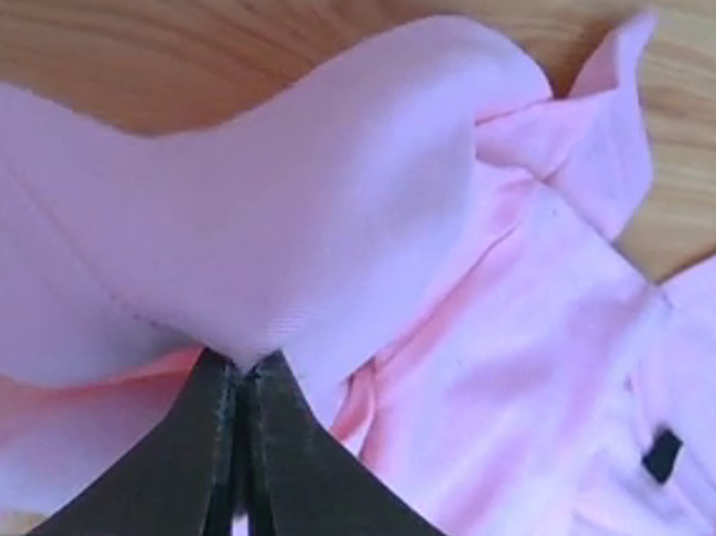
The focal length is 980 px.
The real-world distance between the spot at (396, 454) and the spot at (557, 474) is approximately 0.076 metres.
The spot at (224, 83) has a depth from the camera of 0.291 metres.
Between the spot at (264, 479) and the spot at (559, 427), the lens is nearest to the spot at (264, 479).
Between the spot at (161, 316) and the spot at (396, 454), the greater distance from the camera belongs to the spot at (396, 454).
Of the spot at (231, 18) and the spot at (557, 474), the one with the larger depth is the spot at (557, 474).
